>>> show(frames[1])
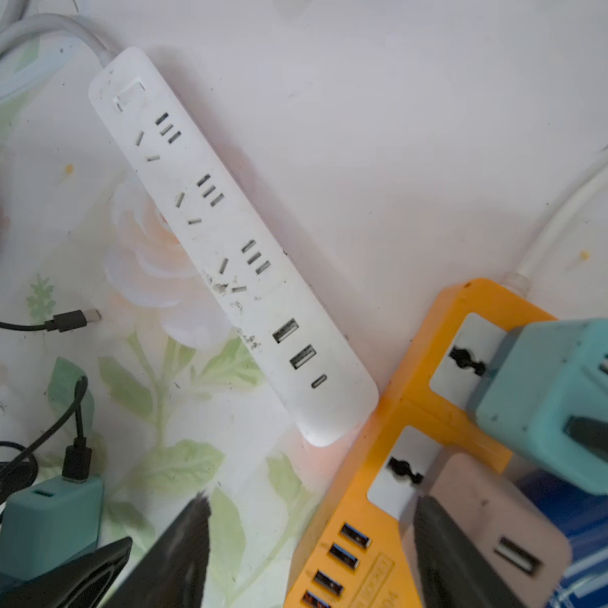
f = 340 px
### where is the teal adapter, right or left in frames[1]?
right

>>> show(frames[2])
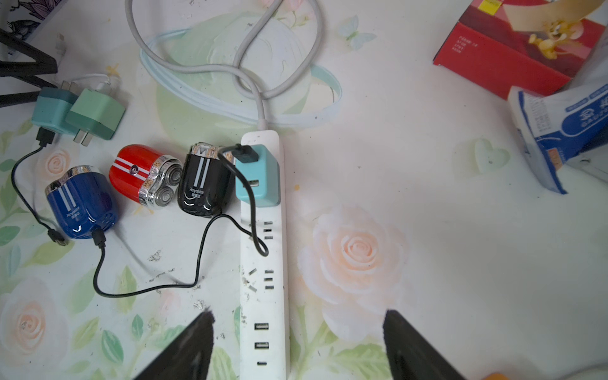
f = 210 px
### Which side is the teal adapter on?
left

